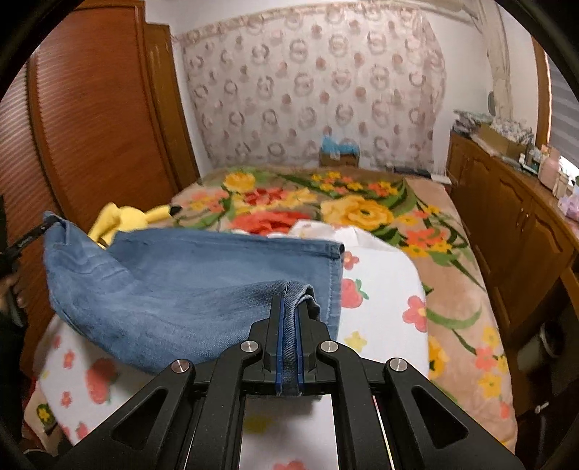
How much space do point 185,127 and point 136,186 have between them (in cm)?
104.7

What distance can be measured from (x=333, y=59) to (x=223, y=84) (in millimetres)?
966

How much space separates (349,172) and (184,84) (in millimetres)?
1770

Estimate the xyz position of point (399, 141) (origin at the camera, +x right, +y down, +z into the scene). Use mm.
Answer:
(940, -904, 1538)

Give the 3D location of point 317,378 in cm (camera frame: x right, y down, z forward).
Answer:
(1.1, 4.1, 6.5)

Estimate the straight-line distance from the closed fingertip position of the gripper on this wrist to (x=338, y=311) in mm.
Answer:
52

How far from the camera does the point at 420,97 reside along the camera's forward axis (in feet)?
4.104

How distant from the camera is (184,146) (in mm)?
1712

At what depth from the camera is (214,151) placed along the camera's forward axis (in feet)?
6.634

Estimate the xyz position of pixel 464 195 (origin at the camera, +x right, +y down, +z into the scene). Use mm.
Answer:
(1328, -413, 1265)

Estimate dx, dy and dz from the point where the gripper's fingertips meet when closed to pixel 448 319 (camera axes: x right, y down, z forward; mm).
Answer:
(314, 94, 214)

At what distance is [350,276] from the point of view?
0.667ft

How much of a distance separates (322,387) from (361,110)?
77.44 inches

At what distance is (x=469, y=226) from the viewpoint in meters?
1.200

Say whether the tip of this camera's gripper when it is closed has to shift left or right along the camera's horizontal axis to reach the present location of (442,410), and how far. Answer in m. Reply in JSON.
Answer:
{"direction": "right", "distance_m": 0.043}

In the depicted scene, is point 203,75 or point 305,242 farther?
point 203,75

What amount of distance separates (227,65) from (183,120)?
2.078ft

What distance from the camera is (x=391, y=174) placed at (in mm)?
1062

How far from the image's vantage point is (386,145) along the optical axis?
1.602 meters

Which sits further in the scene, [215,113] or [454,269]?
[215,113]

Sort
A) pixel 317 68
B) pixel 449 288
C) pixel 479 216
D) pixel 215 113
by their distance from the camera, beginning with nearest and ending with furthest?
pixel 449 288 → pixel 479 216 → pixel 317 68 → pixel 215 113

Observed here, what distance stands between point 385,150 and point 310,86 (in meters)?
0.814

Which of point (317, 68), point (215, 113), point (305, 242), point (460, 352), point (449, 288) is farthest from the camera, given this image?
point (215, 113)

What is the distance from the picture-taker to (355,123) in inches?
62.80

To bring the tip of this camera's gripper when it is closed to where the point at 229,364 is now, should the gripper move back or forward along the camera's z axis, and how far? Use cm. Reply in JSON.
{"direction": "back", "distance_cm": 6.3}

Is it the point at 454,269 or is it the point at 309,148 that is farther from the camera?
the point at 309,148

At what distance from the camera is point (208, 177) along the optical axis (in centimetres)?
121.2
